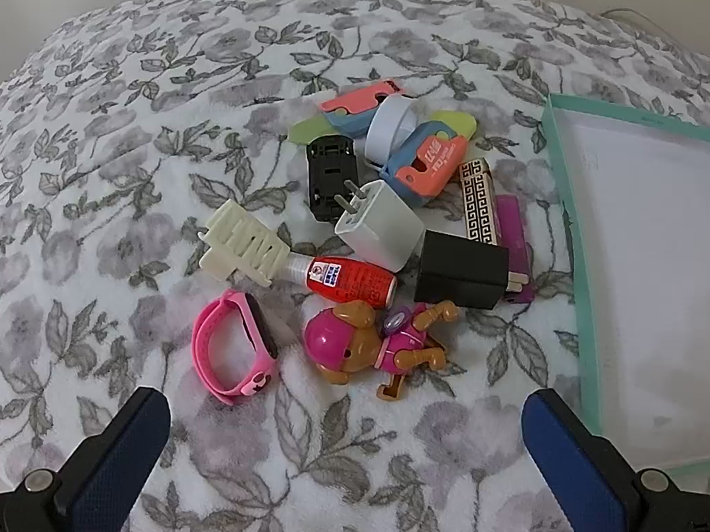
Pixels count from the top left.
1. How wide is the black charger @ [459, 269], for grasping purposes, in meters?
Approximately 0.04 m.
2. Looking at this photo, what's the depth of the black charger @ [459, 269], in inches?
9 in or so.
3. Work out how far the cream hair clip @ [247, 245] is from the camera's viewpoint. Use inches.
Close to 10 in.
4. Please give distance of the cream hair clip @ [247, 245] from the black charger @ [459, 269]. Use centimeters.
Roughly 13 cm.
